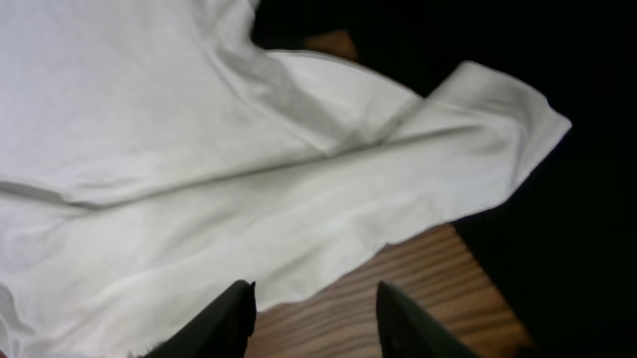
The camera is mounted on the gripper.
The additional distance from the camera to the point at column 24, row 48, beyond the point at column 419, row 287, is 1.6in.
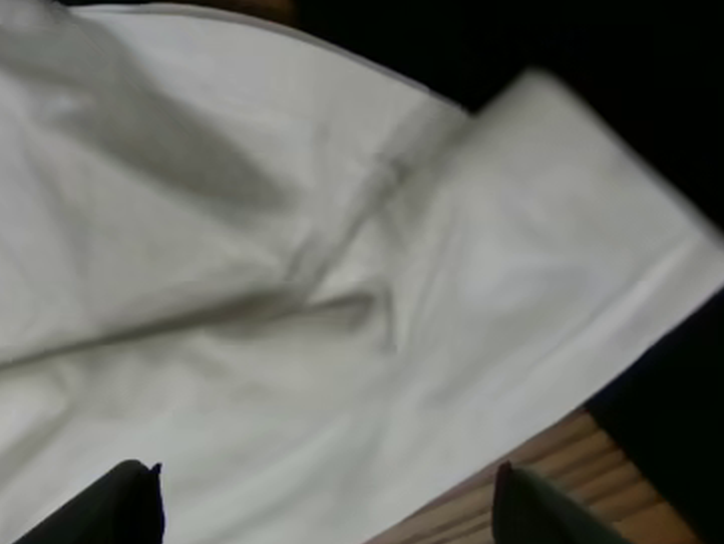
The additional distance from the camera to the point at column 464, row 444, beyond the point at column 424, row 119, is 1.3in.
